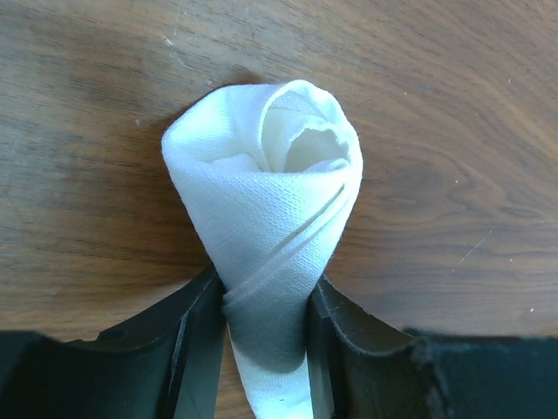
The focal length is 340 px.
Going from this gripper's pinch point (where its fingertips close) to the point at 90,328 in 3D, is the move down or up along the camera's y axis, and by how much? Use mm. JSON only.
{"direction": "down", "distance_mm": 23}

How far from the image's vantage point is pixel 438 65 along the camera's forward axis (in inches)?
6.12

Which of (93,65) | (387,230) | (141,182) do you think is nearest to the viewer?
(93,65)

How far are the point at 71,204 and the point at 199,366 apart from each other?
2.78 inches

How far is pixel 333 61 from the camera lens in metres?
0.133

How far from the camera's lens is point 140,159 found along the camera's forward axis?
4.67 inches

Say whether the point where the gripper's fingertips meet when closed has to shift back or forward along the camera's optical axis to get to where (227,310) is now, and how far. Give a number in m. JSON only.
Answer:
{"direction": "back", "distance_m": 0.018}

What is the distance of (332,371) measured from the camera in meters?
0.069

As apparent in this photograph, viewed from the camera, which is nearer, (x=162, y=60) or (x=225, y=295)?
(x=162, y=60)

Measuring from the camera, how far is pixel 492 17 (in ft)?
0.514

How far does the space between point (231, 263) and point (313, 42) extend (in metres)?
0.087

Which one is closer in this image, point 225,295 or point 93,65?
point 93,65

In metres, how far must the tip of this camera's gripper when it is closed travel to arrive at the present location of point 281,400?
0.064

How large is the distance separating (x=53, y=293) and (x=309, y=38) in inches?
5.30

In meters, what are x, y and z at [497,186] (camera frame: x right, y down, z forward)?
(0.136, -0.017, 0.215)

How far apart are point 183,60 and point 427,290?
206 millimetres

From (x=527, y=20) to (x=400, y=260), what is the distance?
0.139 m

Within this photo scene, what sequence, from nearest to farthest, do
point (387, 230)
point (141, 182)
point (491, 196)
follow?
point (141, 182) → point (387, 230) → point (491, 196)

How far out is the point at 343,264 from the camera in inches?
7.31

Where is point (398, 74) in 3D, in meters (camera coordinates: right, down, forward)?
(0.050, -0.060, 0.148)

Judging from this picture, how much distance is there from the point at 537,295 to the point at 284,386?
11.48 inches

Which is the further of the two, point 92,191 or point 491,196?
point 491,196

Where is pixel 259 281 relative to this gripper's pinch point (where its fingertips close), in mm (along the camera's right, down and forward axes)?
(-1, 0, -30)

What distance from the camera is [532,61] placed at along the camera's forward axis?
180 millimetres

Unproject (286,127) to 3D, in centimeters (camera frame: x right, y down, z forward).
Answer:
(0.1, -3.3, 13.2)

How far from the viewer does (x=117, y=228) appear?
0.125 m

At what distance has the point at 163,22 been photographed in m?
0.104
